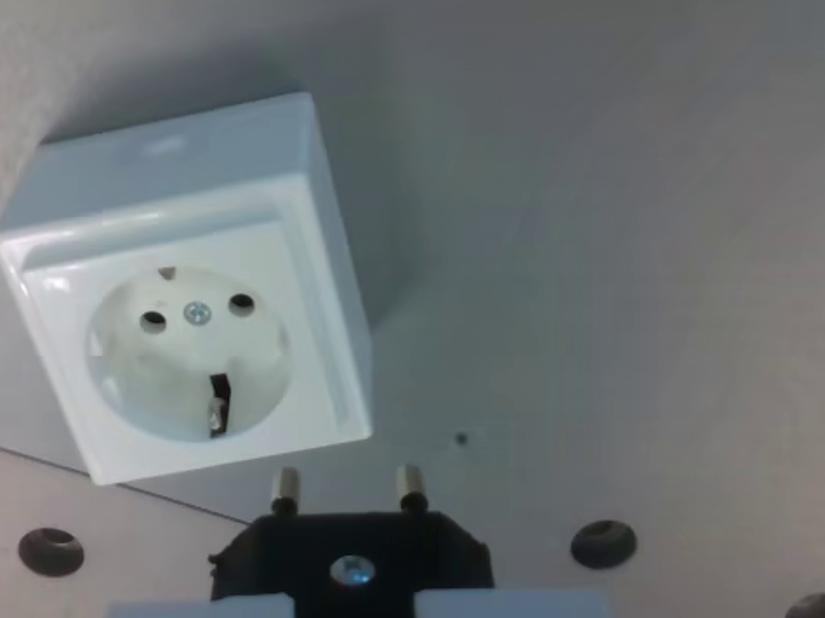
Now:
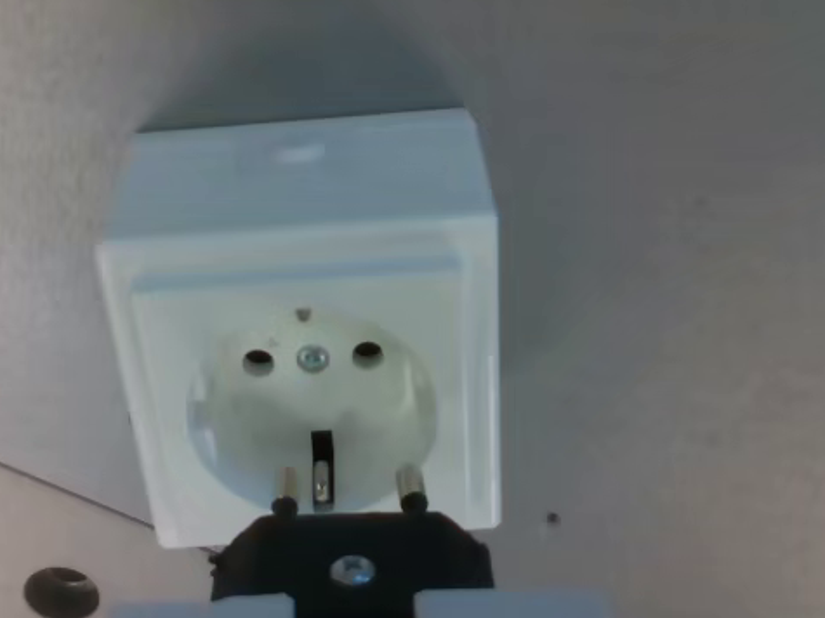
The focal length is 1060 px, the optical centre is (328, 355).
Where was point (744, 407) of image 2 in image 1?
[604, 318]
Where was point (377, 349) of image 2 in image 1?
[250, 300]
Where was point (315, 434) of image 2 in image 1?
[213, 378]
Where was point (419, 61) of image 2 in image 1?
[261, 56]
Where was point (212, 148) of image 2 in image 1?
[96, 150]
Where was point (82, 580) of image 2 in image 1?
[70, 541]
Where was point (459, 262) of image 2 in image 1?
[281, 216]
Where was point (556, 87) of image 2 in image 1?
[380, 63]
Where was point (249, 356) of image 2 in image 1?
[145, 317]
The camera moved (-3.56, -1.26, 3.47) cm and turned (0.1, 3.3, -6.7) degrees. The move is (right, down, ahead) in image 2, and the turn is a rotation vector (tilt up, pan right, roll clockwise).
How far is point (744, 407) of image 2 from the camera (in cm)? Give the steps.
Match in image 1: (604, 318)
Lens distortion: small
Without the rotation = (604, 318) rotated by (-0.1, -3.3, 6.7) degrees = (542, 349)
Disparity in x = 542 - 744 = -202 px
Pixels from centre = 542 - 328 = 214 px
Depth = (focal length × move right - pixels from centre × move ahead) / disparity = (1060 × (-3.56) - 214 × 3.47) / (-202) = (-3773.6 - 742.58) / (-202) = -4516.18 / (-202) = 22.4 cm
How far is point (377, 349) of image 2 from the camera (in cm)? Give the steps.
Match in image 1: (250, 300)
Lens distortion: small
Without the rotation = (250, 300) rotated by (-0.1, -3.3, 6.7) degrees = (195, 289)
Disparity in x = 195 - 377 = -182 px
Pixels from centre = 195 - 328 = -133 px
Depth = (focal length × move right - pixels from centre × move ahead) / disparity = (1060 × (-3.56) - (-133) × 3.47) / (-182) = (-3773.6 - (-461.51)) / (-182) = -3312.09 / (-182) = 18.2 cm
